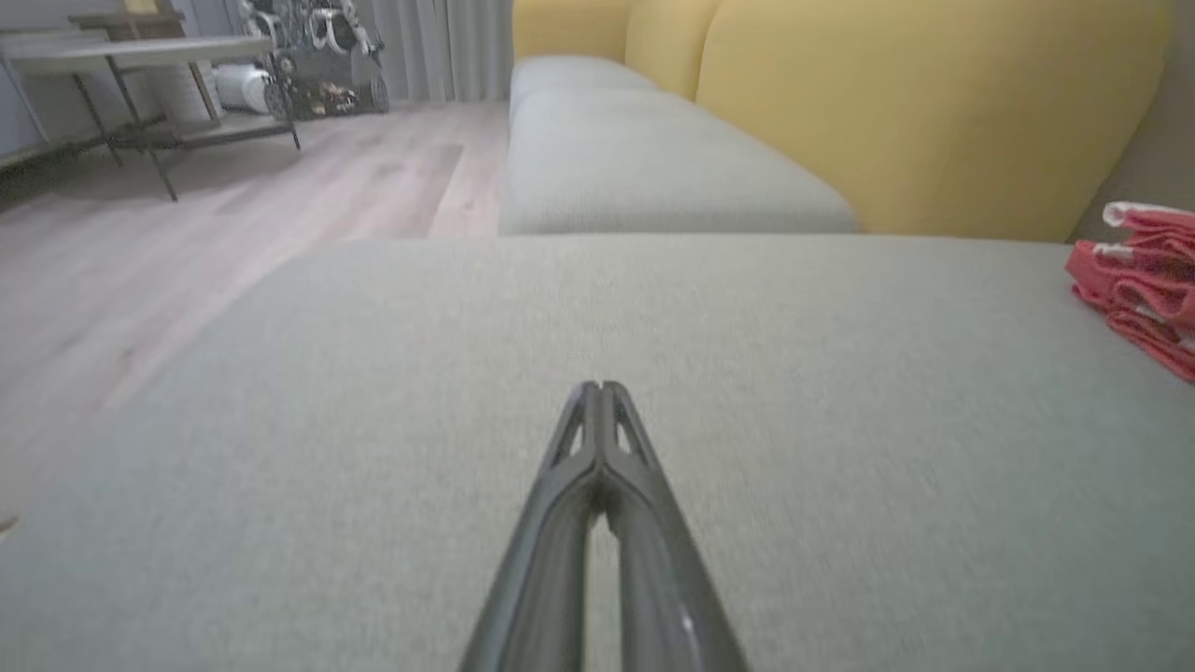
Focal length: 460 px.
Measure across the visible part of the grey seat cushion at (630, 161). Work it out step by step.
Actual span ≈ 52.6 cm
Edge pixels: (506, 162), (790, 160)
Span in the image = sqrt((790 - 506)^2 + (162 - 160)^2) = 284 px
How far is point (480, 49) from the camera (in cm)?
315.4
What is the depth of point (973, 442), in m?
0.25
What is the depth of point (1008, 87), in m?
0.55
